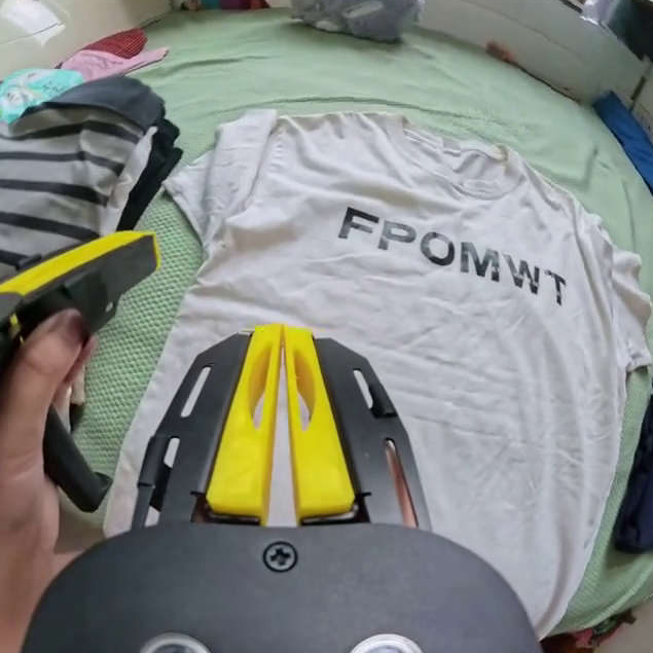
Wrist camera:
1. Does pixel (133, 391) appear deeper in the image than pixel (167, 143)? True or false?
false
2. Estimate the distance between the camera and pixel (282, 315). In mm, please.
253
3. For pixel (331, 410) and pixel (356, 84), which is farther from the camera?
pixel (356, 84)
4. What is the Euclidean distance between pixel (133, 391) and pixel (167, 143)? In mm, please.
304
